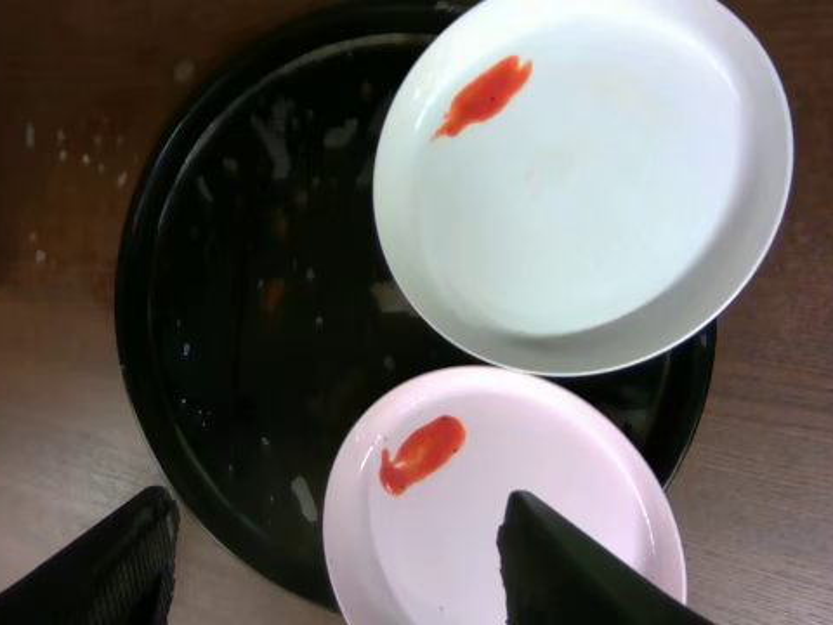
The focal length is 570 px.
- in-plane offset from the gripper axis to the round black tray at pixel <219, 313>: 81 mm left, 92 mm down
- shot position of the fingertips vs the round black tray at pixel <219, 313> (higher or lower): lower
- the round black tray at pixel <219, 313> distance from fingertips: 306 mm
